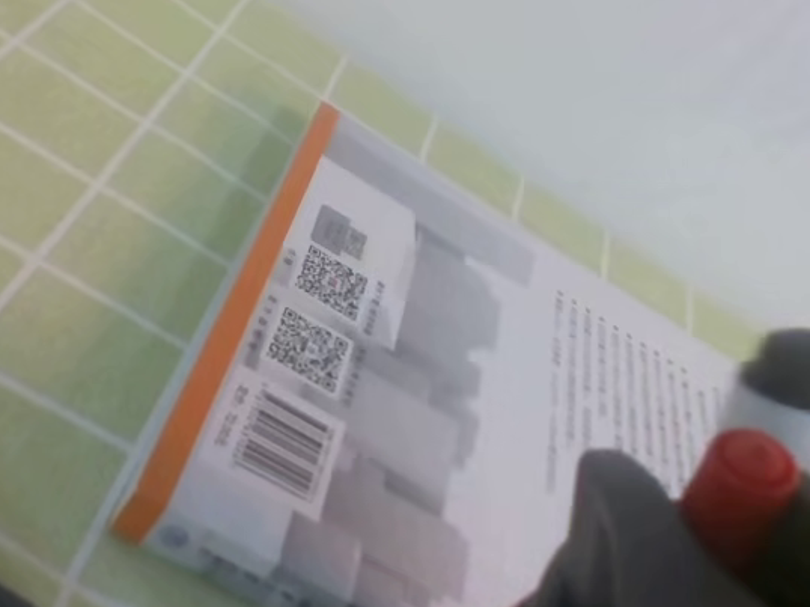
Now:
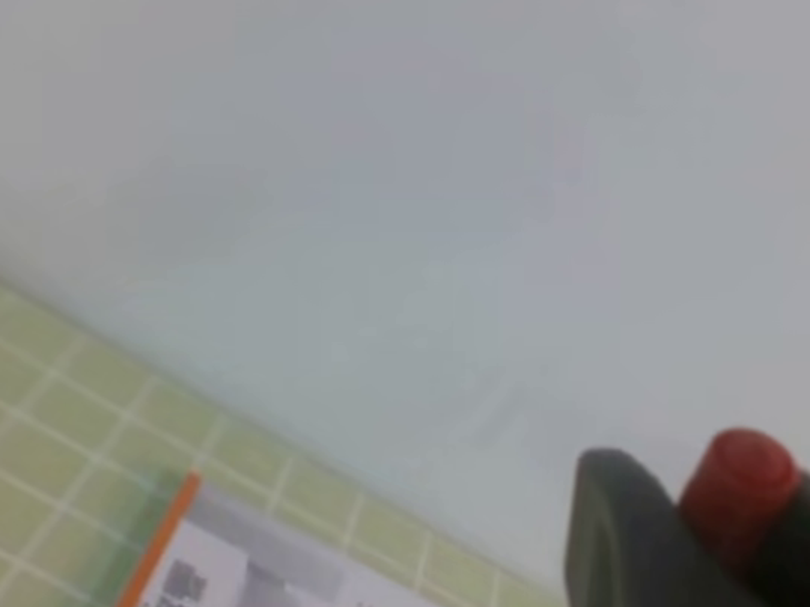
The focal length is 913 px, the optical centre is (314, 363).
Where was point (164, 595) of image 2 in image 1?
[315, 245]
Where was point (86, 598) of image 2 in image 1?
[196, 245]
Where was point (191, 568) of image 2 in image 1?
[345, 218]
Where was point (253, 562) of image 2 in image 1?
[422, 224]
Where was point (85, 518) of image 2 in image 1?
[182, 146]
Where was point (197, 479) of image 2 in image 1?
[336, 113]
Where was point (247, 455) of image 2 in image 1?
[380, 109]
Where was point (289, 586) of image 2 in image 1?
[471, 260]
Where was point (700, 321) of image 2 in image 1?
out of view
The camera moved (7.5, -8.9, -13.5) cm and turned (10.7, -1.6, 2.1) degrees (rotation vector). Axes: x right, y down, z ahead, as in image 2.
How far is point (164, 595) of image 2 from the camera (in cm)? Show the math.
Match in image 1: (315, 245)
Lens distortion: small
With the camera's turn undone = (315, 245) rotated by (-10.7, 1.6, -2.1) degrees = (339, 416)
Disparity in y = 416 − 595 = -179 px
Pixels from centre = 416 − 363 = 53 px
Depth = (focal length × move down − pixels from centre × move ahead) ÷ disparity = (913 × (-8.9) − 53 × (-13.5)) ÷ (-179) = (-8125.7 − (-715.5)) ÷ (-179) = -7410.2 ÷ (-179) = 41.4 cm
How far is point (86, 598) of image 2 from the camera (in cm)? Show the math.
Match in image 1: (196, 245)
Lens distortion: small
With the camera's turn undone = (196, 245) rotated by (-10.7, 1.6, -2.1) degrees = (221, 420)
Disparity in y = 420 − 598 = -178 px
Pixels from centre = 420 − 363 = 57 px
Depth = (focal length × move down − pixels from centre × move ahead) ÷ disparity = (913 × (-8.9) − 57 × (-13.5)) ÷ (-178) = (-8125.7 − (-769.5)) ÷ (-178) = -7356.2 ÷ (-178) = 41.3 cm
